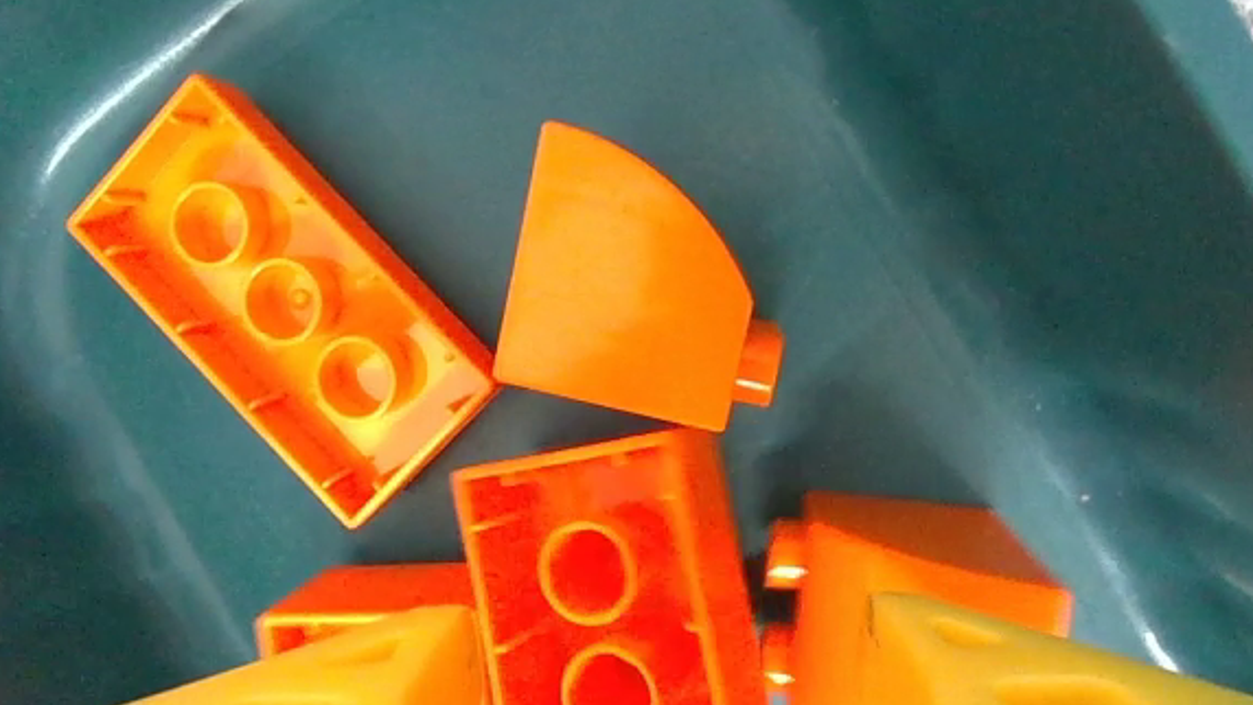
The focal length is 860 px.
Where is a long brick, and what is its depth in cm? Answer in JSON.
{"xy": [283, 294], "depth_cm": 13.0}
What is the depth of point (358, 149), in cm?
13.3
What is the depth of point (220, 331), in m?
0.132
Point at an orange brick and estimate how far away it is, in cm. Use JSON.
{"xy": [610, 636], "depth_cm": 10.1}
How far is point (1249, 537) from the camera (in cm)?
9.8
